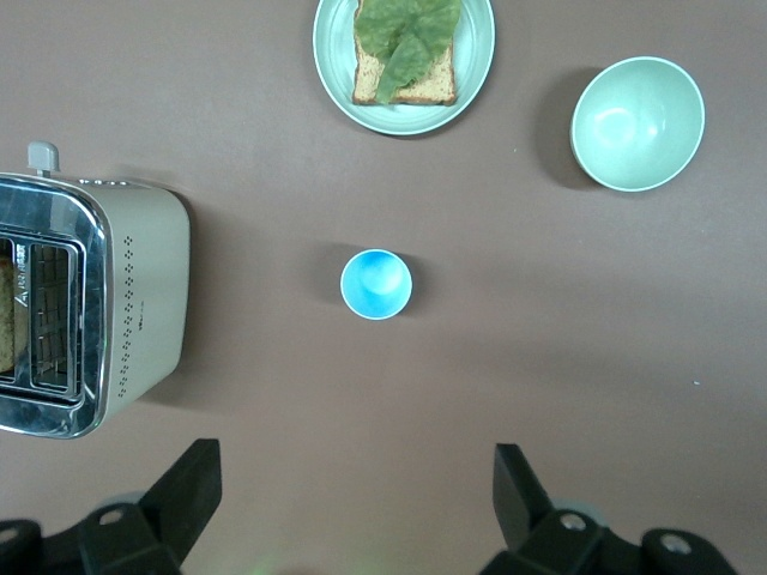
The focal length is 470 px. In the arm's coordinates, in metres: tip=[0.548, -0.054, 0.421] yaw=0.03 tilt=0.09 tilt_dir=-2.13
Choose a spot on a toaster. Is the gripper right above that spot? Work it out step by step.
Toaster: pixel (94, 250)
Going straight down, the gripper lands at: (395, 288)
Error right in the image ≈ -0.261 m
Error up in the image ≈ 0.064 m
Image right, in the arm's axes = (cos(yaw), sin(yaw)) = (cos(0.03), sin(0.03)) = (1.000, 0.030)
Image up, in the arm's axes = (-sin(yaw), cos(yaw)) = (-0.030, 1.000)
Move = error right · image right + error up · image up = -0.261 · (1.000, 0.030) + 0.064 · (-0.030, 1.000) = (-0.263, 0.056) m
Target = tip + move = (0.548, -0.054) + (-0.263, 0.056) = (0.285, 0.002) m
Length of the move = √((-0.263)² + 0.056²) = 0.269 m
Lined up (within 0.02 m)? 0.269 ≥ 0.02, so no
